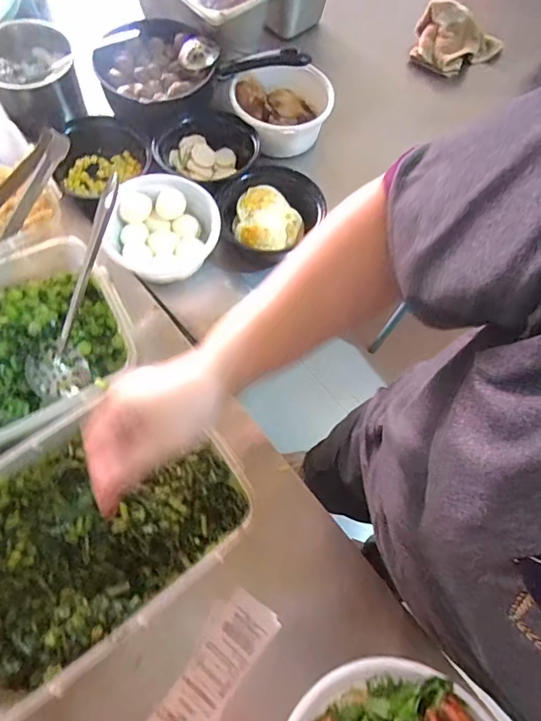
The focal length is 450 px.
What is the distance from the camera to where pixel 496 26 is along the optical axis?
1055 mm

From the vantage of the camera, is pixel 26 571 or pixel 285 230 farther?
pixel 285 230

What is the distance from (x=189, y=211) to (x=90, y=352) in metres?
0.275

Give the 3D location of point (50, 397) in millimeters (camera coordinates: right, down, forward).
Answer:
(-249, 42, 511)

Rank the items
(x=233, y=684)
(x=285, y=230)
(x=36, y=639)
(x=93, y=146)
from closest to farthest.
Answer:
(x=36, y=639) → (x=233, y=684) → (x=285, y=230) → (x=93, y=146)

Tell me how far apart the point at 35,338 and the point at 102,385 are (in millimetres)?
121

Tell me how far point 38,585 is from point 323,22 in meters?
1.055

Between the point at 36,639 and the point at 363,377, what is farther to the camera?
the point at 363,377

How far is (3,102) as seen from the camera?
27.71 inches

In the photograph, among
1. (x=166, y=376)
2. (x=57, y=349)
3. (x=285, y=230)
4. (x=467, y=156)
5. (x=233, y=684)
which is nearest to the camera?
(x=467, y=156)

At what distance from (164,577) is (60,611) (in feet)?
0.322

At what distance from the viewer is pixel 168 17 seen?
0.818m

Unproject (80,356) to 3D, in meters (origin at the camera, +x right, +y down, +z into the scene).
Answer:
(-0.236, -0.005, 0.557)

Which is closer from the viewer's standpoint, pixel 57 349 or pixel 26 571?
pixel 26 571

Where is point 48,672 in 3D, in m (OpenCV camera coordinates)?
(-0.196, 0.276, 0.398)

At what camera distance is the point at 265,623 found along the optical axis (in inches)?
19.13

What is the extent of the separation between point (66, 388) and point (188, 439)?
274 millimetres

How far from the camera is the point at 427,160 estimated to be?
0.300 m

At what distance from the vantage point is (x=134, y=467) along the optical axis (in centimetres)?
31.4

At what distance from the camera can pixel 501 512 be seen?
233 millimetres

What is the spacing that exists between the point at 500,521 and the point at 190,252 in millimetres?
546

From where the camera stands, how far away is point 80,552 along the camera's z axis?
17.99 inches

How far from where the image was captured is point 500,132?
237 millimetres
